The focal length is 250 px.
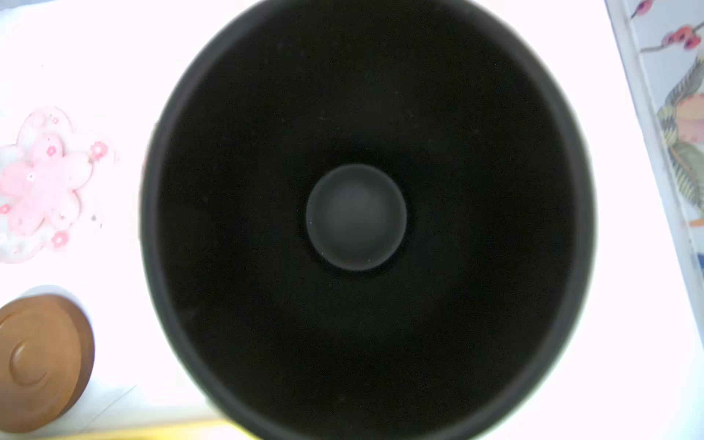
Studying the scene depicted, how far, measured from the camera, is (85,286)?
238 mm

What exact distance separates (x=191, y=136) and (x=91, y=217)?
28.0 centimetres

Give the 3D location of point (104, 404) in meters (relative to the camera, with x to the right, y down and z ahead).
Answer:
(-0.215, 0.167, 0.223)

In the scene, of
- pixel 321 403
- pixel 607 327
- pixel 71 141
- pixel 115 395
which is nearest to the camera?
pixel 321 403

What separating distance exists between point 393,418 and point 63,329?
1.044 feet

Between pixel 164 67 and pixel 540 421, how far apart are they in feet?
1.525

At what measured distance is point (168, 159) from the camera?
0.192ft

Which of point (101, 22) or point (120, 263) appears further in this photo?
point (101, 22)

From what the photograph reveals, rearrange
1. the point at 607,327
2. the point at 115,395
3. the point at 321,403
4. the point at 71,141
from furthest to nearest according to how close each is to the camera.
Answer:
the point at 71,141, the point at 115,395, the point at 607,327, the point at 321,403

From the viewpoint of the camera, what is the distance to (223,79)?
6.2 cm

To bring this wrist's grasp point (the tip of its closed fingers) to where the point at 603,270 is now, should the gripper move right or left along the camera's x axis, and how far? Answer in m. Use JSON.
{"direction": "right", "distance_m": 0.223}

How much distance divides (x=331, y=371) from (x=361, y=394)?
12 millimetres

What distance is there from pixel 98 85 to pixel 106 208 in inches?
5.09

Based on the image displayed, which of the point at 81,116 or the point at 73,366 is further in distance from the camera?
the point at 81,116

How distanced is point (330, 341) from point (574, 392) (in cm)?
24.1

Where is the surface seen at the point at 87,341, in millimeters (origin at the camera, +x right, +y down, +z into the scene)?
(-233, 115, 225)

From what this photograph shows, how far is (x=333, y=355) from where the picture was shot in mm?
82

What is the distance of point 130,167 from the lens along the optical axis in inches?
9.78

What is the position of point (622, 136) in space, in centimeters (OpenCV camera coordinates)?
(25.3, -6.0, 22.2)

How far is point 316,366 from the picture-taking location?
0.244 feet

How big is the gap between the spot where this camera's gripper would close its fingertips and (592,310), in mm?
239

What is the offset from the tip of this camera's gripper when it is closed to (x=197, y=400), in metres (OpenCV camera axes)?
(-0.127, 0.109, 0.123)

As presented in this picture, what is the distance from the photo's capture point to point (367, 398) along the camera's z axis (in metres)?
0.064

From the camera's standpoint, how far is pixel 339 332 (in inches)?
3.68

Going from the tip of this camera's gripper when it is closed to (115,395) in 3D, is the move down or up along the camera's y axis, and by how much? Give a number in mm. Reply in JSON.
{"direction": "down", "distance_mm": 109}

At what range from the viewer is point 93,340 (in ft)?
0.755
